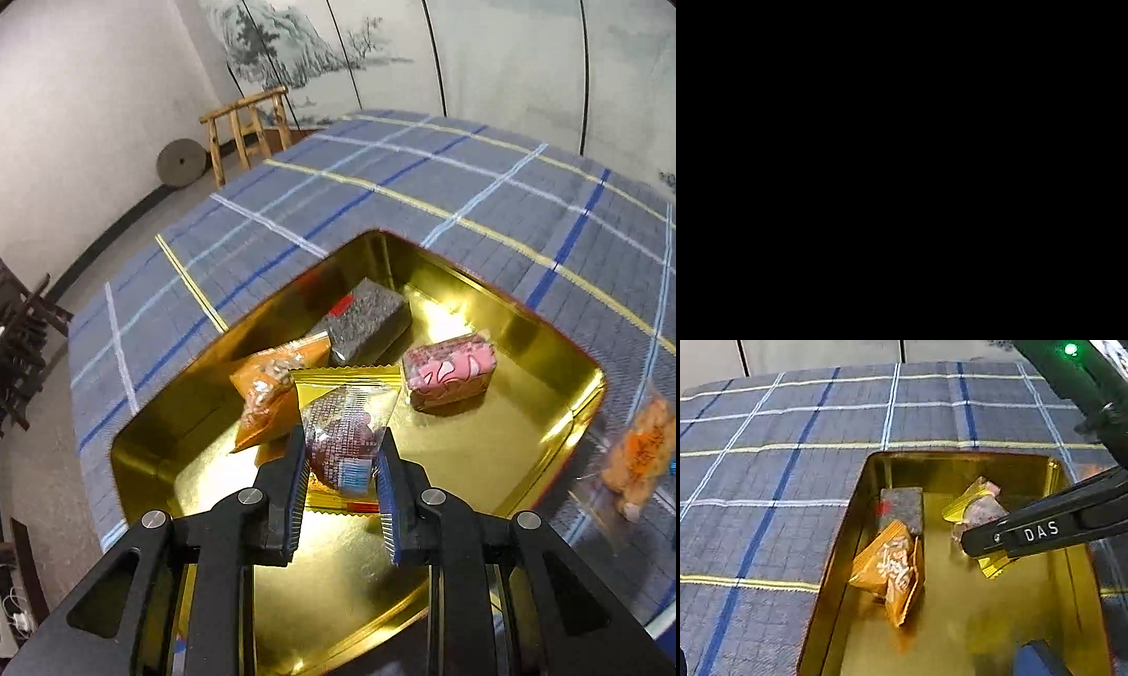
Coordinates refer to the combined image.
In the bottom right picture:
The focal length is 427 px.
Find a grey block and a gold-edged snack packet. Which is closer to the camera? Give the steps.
Grey block: at (901, 506), depth: about 35.1 cm
Gold-edged snack packet: at (982, 506), depth: about 31.7 cm
Depths: 31.7 < 35.1
Answer: gold-edged snack packet
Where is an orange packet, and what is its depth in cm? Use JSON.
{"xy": [892, 564], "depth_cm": 28.8}
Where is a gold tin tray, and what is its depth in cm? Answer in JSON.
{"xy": [1089, 603], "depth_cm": 24.0}
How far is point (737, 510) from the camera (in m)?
0.427
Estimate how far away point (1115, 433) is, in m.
0.146
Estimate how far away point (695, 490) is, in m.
0.470
